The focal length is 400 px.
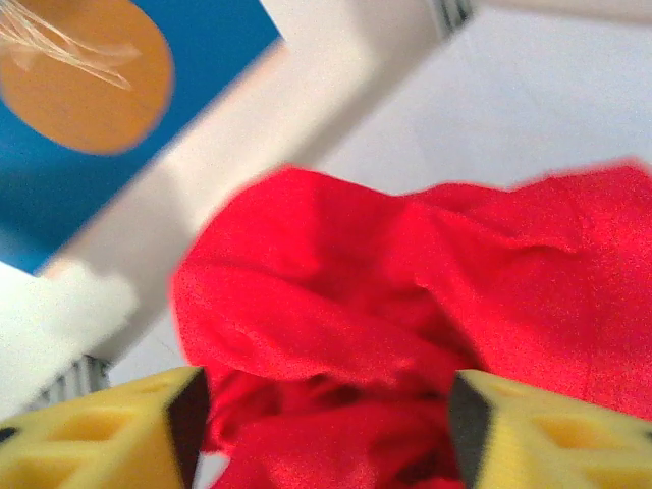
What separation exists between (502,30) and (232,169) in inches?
15.16

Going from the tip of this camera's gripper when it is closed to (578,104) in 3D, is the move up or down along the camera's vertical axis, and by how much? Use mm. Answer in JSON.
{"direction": "up", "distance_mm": 170}

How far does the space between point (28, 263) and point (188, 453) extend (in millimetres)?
488

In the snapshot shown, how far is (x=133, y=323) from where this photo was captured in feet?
1.904

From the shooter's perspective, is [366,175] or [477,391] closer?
[477,391]

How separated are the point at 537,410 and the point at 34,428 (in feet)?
0.280

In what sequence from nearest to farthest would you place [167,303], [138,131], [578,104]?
[578,104], [138,131], [167,303]

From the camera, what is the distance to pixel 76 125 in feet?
1.354

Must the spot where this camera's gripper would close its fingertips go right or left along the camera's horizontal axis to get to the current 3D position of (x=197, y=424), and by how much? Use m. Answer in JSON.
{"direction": "left", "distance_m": 0.029}

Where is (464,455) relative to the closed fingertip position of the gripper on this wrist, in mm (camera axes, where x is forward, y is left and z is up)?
(-8, -29, -12)

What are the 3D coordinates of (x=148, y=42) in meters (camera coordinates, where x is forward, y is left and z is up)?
(0.409, 0.181, 0.208)

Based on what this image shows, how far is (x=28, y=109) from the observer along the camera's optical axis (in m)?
0.384

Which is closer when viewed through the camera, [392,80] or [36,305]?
[36,305]

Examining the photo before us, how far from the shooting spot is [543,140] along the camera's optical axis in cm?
38.6

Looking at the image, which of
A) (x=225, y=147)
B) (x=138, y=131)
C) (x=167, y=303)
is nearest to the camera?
(x=138, y=131)

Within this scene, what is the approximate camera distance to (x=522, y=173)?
1.241 feet

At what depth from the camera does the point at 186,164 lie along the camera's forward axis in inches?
19.60

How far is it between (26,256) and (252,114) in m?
0.310

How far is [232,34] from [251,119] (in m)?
0.101

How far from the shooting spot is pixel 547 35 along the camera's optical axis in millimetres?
453

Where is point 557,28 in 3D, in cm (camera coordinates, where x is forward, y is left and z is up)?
(45.2, -26.7, 24.7)

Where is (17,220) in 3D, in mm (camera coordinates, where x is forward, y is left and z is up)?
(428, 331, 26)

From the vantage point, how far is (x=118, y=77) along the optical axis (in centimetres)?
41.1

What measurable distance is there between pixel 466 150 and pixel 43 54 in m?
0.424

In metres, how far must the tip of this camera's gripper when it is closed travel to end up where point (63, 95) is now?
0.437

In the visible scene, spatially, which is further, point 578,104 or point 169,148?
point 169,148

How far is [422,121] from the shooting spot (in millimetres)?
479
